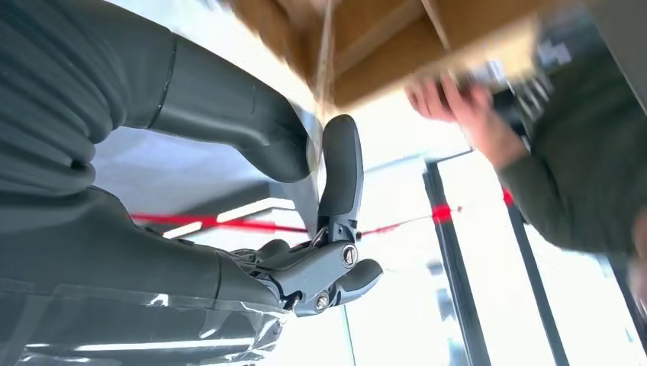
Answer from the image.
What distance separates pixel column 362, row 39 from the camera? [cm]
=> Depth: 21.9 centimeters.
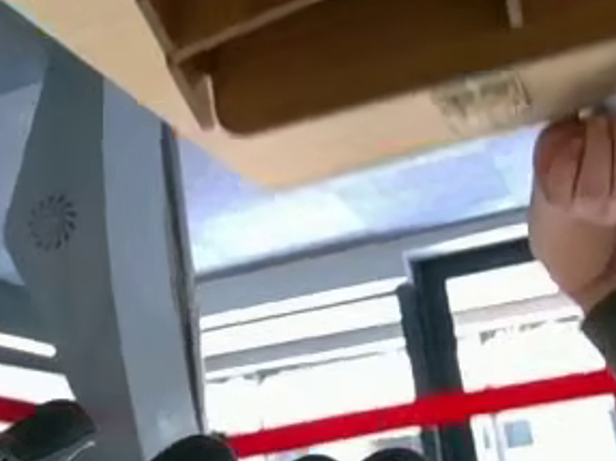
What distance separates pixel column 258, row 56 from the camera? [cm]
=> Depth: 31.4 centimeters.
